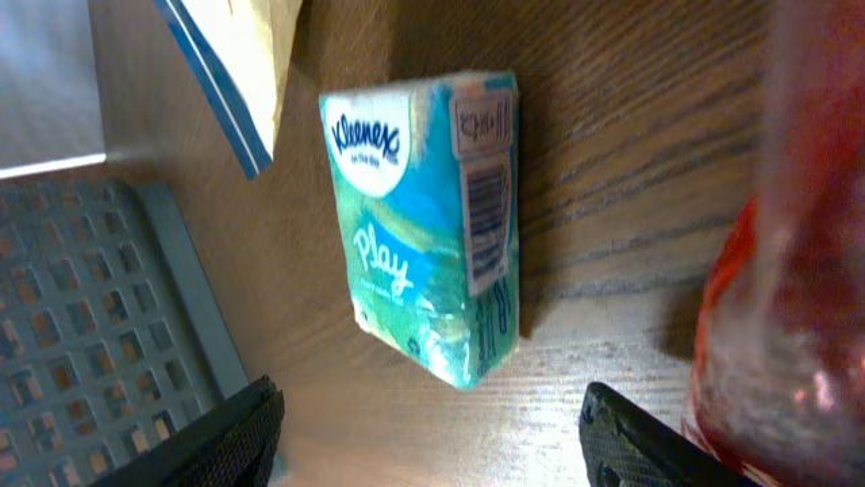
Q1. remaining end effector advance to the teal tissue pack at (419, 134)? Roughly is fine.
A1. 2 centimeters

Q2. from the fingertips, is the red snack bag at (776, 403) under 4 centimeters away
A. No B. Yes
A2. A

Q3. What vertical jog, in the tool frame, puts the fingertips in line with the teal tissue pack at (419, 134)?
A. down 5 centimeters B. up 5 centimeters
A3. B

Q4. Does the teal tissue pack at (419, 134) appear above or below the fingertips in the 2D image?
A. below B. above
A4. B

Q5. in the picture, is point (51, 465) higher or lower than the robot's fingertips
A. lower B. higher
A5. A

